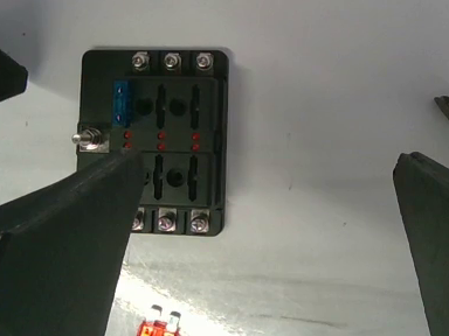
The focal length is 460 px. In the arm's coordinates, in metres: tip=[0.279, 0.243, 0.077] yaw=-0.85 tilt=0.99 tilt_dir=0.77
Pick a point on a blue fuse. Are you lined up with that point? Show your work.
Blue fuse: pixel (123, 88)
Going straight down, the gripper lands at: (278, 159)
Offset right in the image ≈ -0.063 m
Offset up in the image ≈ 0.030 m
Image right, in the arm's axes = (cos(yaw), sin(yaw)) = (cos(-0.85), sin(-0.85)) = (0.660, -0.751)
Image up, in the arm's axes = (-sin(yaw), cos(yaw)) = (0.751, 0.660)
Move = offset right × image right + offset up × image up = -0.063 × (0.660, -0.751) + 0.030 × (0.751, 0.660) = (-0.019, 0.067) m
New position = tip + move = (0.279, 0.243) + (-0.019, 0.067) = (0.260, 0.310) m
Length of the move = √((-0.019)² + 0.067²) = 0.070 m
Lined up (within 0.02 m)? 0.070 ≥ 0.02, so no
